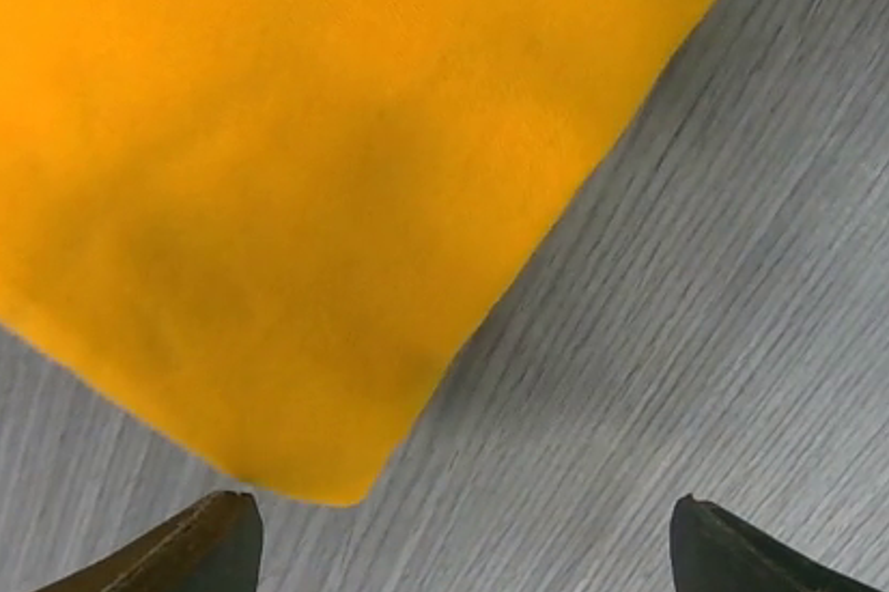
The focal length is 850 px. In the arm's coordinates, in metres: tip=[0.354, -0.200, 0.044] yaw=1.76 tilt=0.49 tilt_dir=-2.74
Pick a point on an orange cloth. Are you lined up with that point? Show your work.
Orange cloth: at (237, 145)
Where the gripper would land: (479, 446)
Gap right in the image ≈ -0.036 m
Gap up in the image ≈ 0.062 m
Image right, in the arm's axes = (cos(yaw), sin(yaw)) = (cos(1.76), sin(1.76)) = (-0.188, 0.982)
Image up, in the arm's axes = (-sin(yaw), cos(yaw)) = (-0.982, -0.188)
Move = gap right × image right + gap up × image up = -0.036 × (-0.188, 0.982) + 0.062 × (-0.982, -0.188) = (-0.054, -0.047) m
New position = tip + move = (0.354, -0.200) + (-0.054, -0.047) = (0.300, -0.247) m
Length of the move = √((-0.054)² + (-0.047)²) = 0.072 m
Lined up (within 0.02 m)? 0.072 ≥ 0.02, so no
